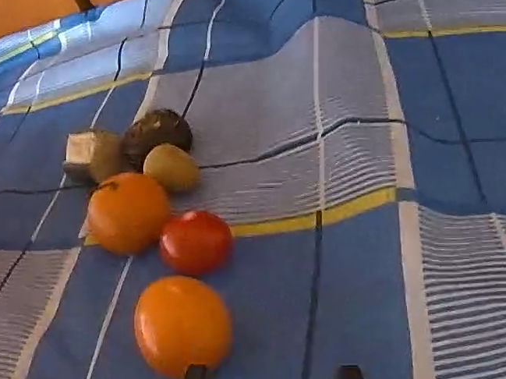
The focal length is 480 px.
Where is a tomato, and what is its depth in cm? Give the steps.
Pixel: (194, 240)
Edges: (159, 244), (232, 244)
Span in pixels = 232 - 159 = 73 px
True span ≈ 3.2 cm
Distance = focal length * true span / span in pixels = 480 * 3.2 / 73 = 21.0 cm
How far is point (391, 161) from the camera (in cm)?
19.9
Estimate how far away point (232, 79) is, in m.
0.303
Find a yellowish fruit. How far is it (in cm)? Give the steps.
Pixel: (170, 166)
Edges: (149, 152), (197, 186)
Span in pixels = sqrt((197 - 149)^2 + (186 - 152)^2) = 59 px
True span ≈ 3.1 cm
Distance = focal length * true span / span in pixels = 480 * 3.1 / 59 = 25.2 cm
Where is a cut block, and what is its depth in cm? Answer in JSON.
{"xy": [83, 153], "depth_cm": 25.5}
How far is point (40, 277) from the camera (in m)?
0.236
